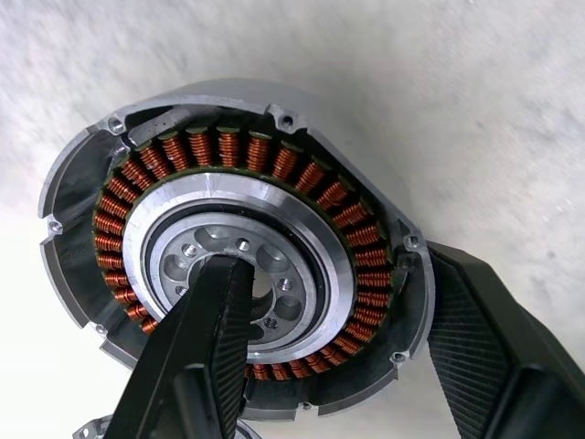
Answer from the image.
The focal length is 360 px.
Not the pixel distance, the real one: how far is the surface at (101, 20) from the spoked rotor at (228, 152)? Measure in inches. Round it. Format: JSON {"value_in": 2}
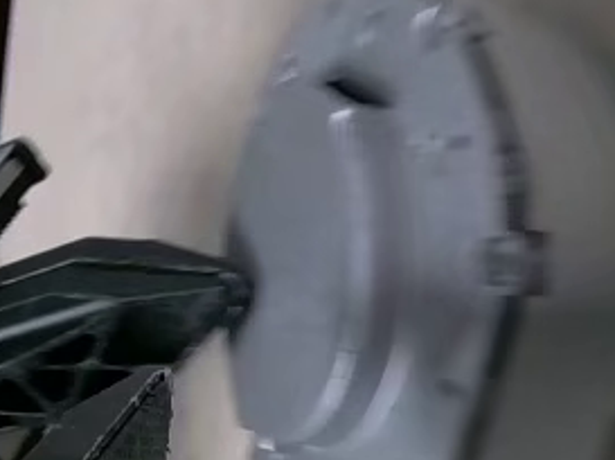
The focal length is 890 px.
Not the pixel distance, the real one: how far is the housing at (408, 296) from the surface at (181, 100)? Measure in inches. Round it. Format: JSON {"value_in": 7}
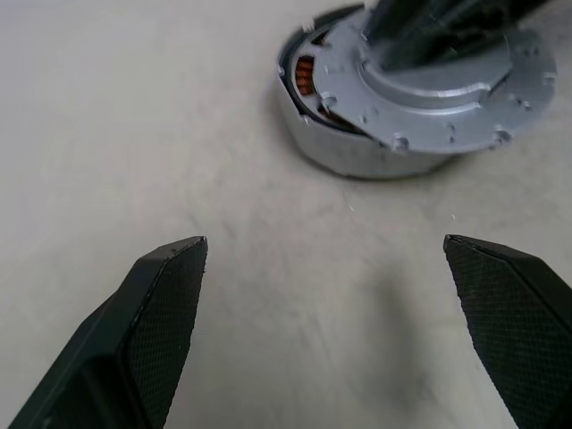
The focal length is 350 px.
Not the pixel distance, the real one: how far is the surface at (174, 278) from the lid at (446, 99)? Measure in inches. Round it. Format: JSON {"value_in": 3}
